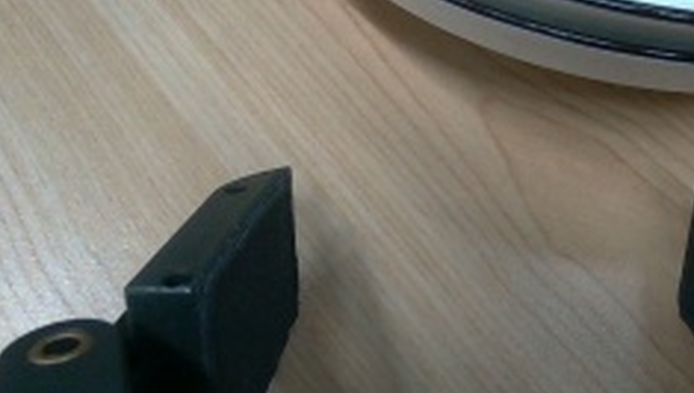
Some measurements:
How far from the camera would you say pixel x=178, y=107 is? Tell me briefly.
From where the picture was taken, pixel x=178, y=107 is about 0.13 metres away.
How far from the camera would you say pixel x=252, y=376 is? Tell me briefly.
From where the picture was taken, pixel x=252, y=376 is about 0.08 metres away.
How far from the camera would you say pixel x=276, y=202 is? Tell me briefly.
From where the picture was taken, pixel x=276, y=202 is about 0.08 metres away.
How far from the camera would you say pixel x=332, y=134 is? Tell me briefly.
From where the picture was taken, pixel x=332, y=134 is about 0.12 metres away.
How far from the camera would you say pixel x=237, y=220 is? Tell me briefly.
From where the picture was taken, pixel x=237, y=220 is about 0.08 metres away.
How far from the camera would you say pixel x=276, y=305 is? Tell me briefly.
From where the picture was taken, pixel x=276, y=305 is about 0.08 metres away.
